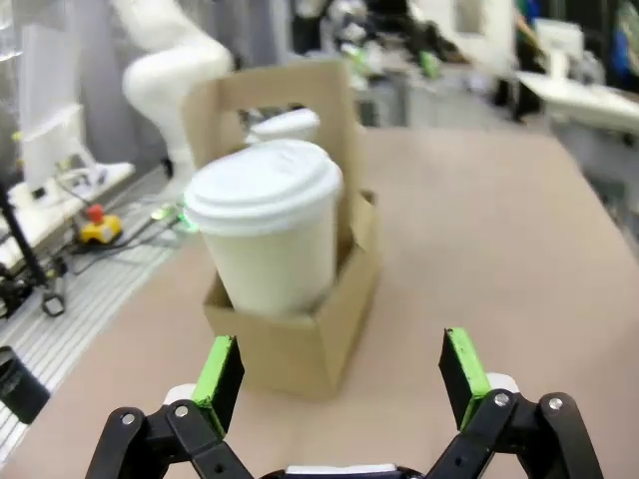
Need to know the nearer one: pixel <538, 342> or pixel <147, 73>.
Pixel <538, 342>, I think.
Need to know the nearer one: pixel <102, 459> or pixel <456, 14>.
Pixel <102, 459>, I think.
How far do you reckon pixel <338, 349> is from pixel <456, 14>? [millimetres] A rough figure will do.
Looks like 6092 mm.
How far into the scene is pixel <586, 339>, counting from the camera? [millimetres] A rough figure will do.
It's roughly 253 mm from the lens.
Is the separation between pixel <338, 349> and the camera under 200 mm?
Nope.
